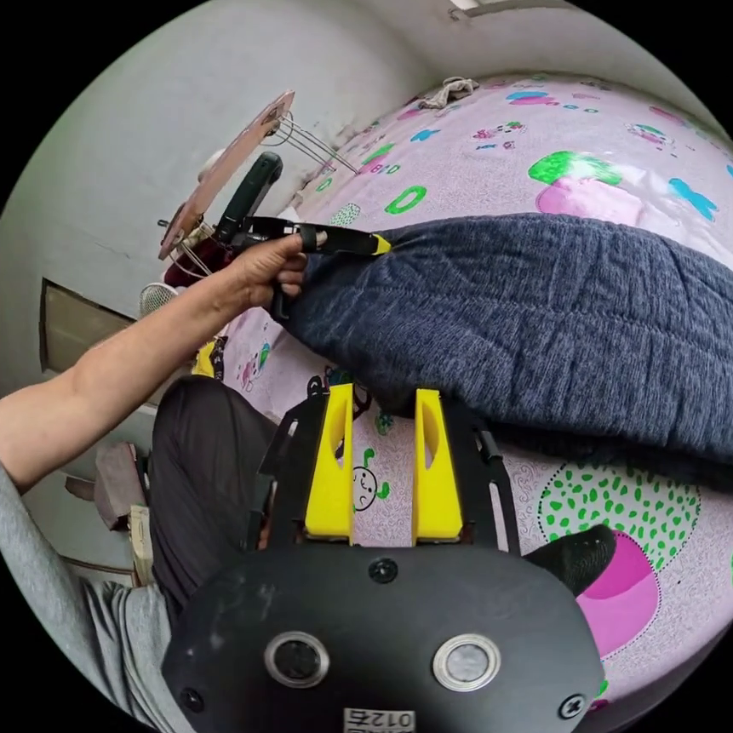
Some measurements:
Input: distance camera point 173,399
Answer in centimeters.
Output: 33.6 cm
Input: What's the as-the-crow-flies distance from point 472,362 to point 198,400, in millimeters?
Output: 428 mm
